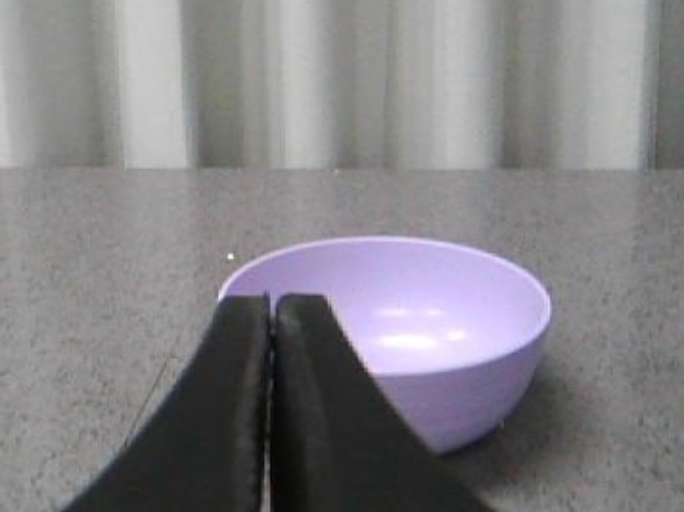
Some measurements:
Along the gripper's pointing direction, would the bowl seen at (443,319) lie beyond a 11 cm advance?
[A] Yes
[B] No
[A]
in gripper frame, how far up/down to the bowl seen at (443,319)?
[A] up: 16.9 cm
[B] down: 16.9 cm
[B]
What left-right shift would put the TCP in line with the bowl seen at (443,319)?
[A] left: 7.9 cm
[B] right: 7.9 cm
[B]
